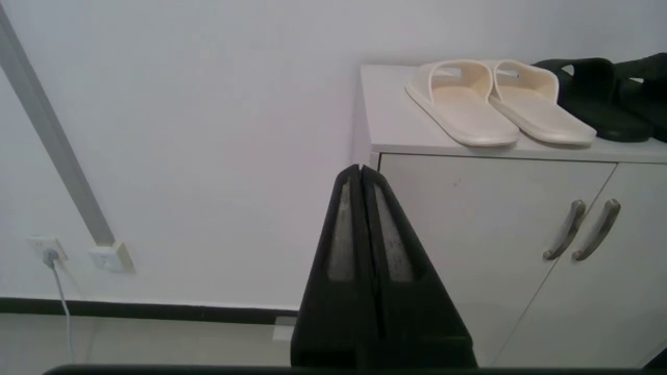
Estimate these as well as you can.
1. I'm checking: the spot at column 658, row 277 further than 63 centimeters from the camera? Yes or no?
no
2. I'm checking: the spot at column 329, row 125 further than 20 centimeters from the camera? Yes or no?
yes
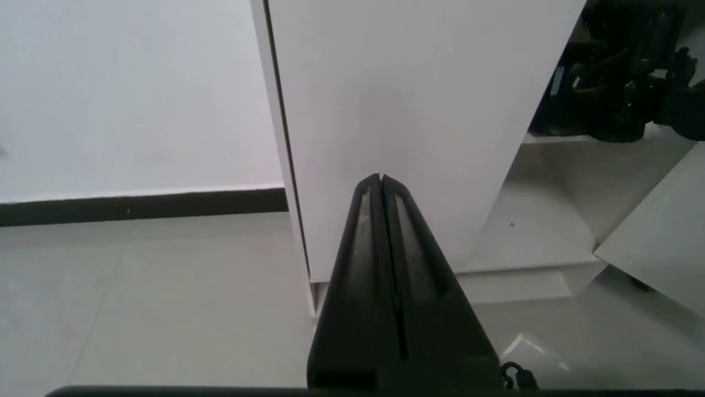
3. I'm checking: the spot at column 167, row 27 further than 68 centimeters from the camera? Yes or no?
no
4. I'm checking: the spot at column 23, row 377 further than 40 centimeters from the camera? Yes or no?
yes
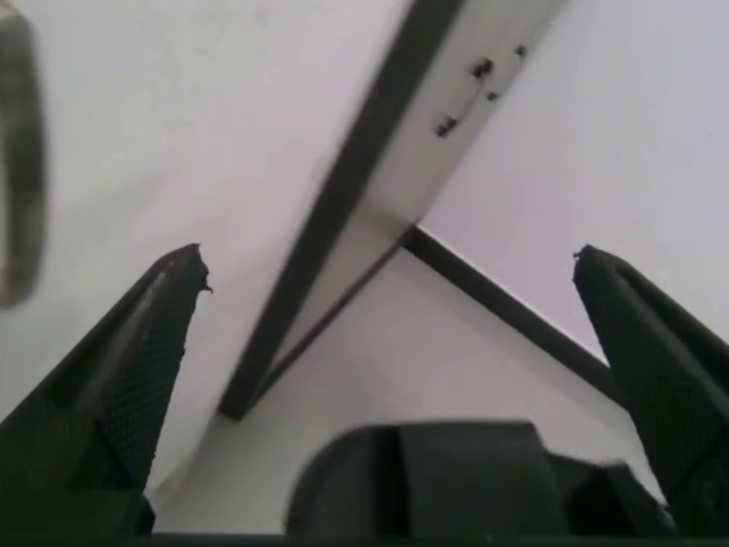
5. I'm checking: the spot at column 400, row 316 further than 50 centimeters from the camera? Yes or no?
yes
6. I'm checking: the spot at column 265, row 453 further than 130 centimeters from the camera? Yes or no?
no
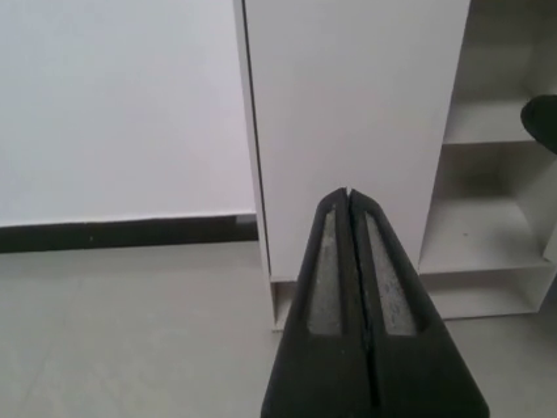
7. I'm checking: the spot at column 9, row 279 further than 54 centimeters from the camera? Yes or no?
yes
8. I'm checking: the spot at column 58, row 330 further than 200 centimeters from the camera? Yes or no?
no
